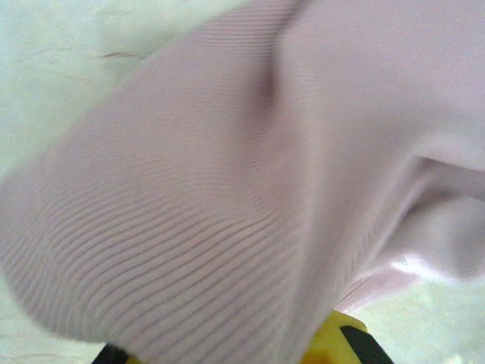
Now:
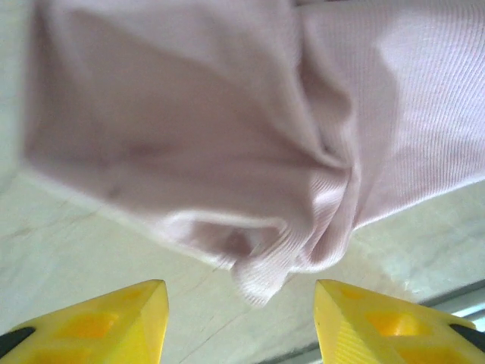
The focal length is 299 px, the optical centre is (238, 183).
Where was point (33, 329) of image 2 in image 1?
on the gripper
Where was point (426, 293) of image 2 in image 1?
out of view
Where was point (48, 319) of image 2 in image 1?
on the gripper
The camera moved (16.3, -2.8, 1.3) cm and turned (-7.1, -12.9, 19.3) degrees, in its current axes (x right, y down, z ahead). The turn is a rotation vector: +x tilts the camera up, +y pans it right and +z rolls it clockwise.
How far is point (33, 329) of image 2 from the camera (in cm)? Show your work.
Match in image 1: it moves with the camera, so can't triangulate
Depth by eye ≈ 6.2 cm
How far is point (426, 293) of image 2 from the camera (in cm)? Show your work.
Match in image 1: out of view, so can't triangulate
Depth by eye ≈ 21.7 cm
